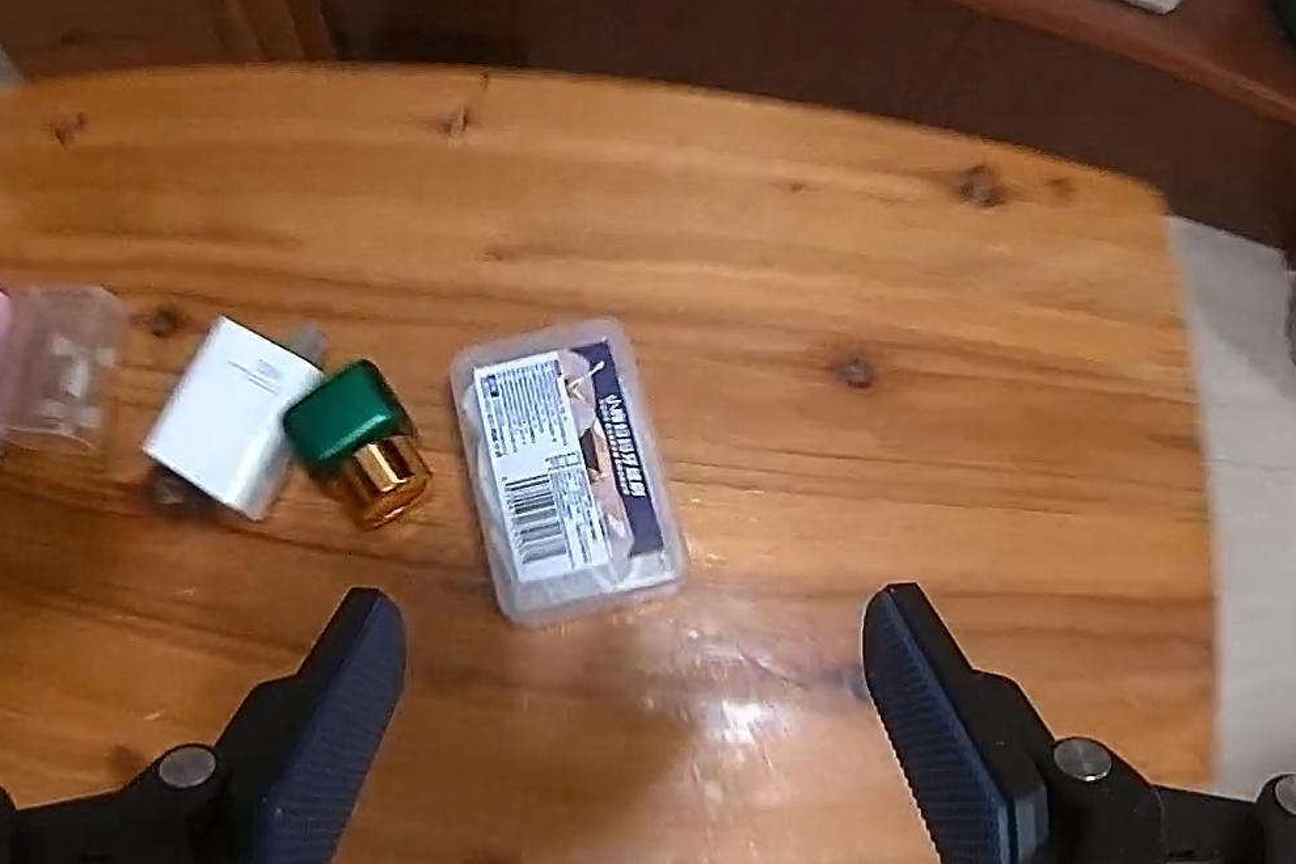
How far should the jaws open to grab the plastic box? 56 mm
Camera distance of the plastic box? 233 mm
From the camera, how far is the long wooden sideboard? 870 mm
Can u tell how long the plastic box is 85 mm
